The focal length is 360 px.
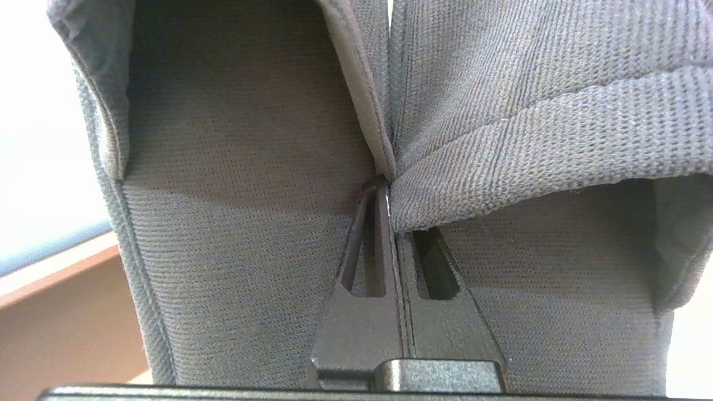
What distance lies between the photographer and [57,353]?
0.654 m

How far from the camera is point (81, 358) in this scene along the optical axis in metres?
0.660

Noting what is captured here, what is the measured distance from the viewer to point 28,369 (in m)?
0.635
